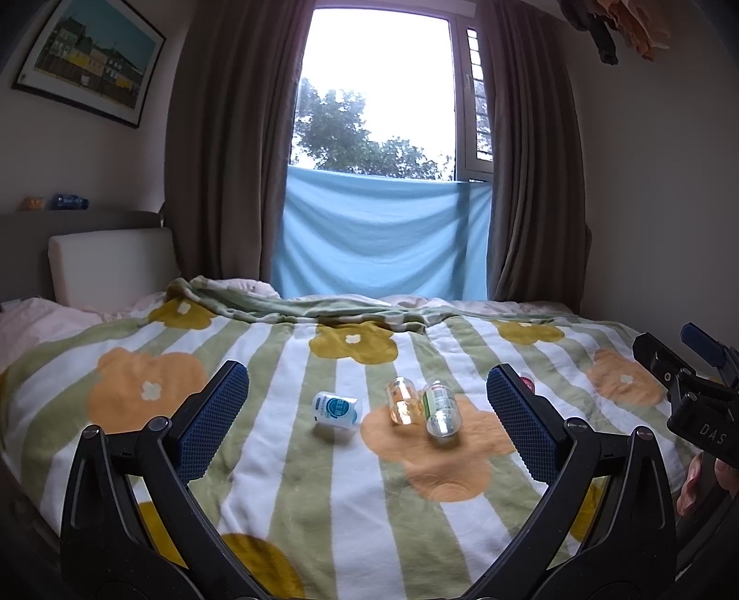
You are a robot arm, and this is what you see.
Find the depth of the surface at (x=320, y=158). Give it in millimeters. 1293 mm
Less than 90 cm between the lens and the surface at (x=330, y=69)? no
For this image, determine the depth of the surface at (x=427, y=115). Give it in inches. 51 in
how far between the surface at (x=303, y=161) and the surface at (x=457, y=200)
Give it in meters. 0.81 m
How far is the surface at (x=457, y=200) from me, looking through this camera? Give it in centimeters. 140 cm
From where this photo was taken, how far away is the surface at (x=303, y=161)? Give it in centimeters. 129 cm
